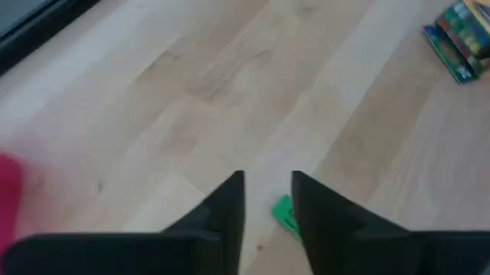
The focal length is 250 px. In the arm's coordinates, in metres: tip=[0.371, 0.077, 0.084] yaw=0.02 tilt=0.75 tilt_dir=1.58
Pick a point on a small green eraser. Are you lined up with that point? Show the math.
Small green eraser: at (283, 213)
Spot straight below the gripper: (259, 209)
Offset right in the picture: about 0.017 m
Offset up in the picture: about -0.004 m
Picture right, in the arm's axes = (cos(yaw), sin(yaw)) = (cos(0.02), sin(0.02)) = (1.000, 0.020)
Picture up, in the arm's axes = (-sin(yaw), cos(yaw)) = (-0.020, 1.000)
Move = offset right * picture right + offset up * picture up = 0.017 * (1.000, 0.020) + (-0.004) * (-0.020, 1.000) = (0.017, -0.004) m
Target = tip + move = (0.371, 0.077) + (0.017, -0.004) = (0.388, 0.073) m
Distance to move = sqrt(0.017^2 + (-0.004)^2) = 0.017 m
Lined up (within 0.02 m)? 0.017 < 0.02, so yes
